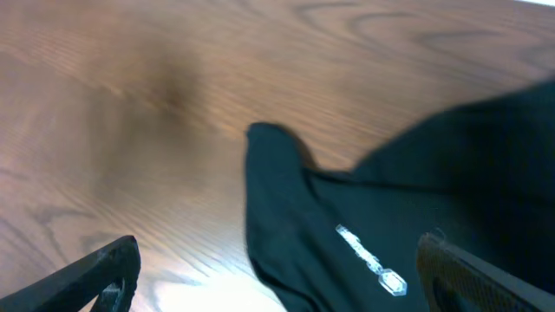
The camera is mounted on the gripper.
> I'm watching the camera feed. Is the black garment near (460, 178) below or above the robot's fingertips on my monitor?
above
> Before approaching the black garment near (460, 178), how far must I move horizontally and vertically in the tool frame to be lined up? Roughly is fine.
right: 227 mm, down: 99 mm
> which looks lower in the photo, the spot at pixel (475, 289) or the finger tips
the spot at pixel (475, 289)
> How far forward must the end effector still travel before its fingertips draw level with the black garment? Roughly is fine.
approximately 231 mm
